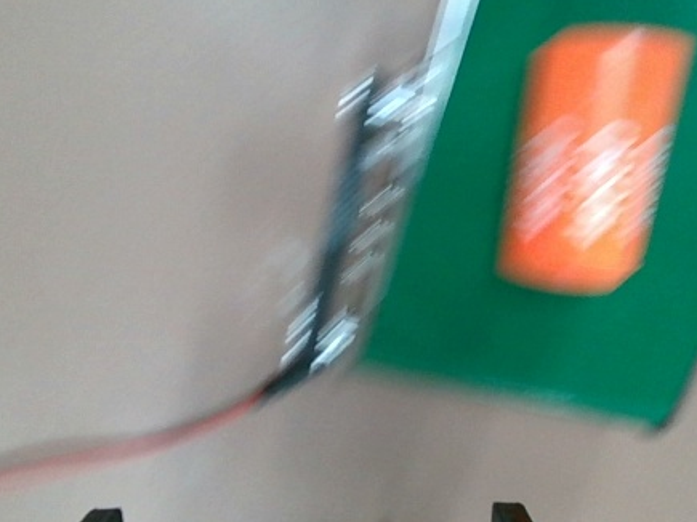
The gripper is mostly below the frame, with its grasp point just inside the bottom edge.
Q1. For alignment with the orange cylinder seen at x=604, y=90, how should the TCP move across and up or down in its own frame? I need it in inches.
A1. 4.0 inches to the right, then 5.0 inches up

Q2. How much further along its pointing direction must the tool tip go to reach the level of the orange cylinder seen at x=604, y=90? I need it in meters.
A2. 0.068 meters

